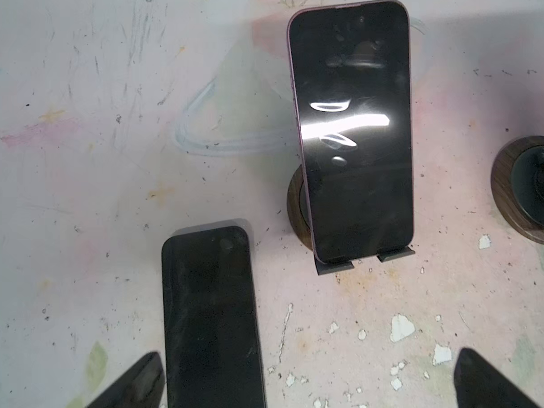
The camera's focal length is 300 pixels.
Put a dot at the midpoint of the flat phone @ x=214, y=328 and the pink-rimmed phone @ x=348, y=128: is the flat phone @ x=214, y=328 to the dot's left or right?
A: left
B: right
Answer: A: left
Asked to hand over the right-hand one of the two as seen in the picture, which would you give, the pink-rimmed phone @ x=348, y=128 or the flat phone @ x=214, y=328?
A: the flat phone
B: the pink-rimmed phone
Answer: B: the pink-rimmed phone
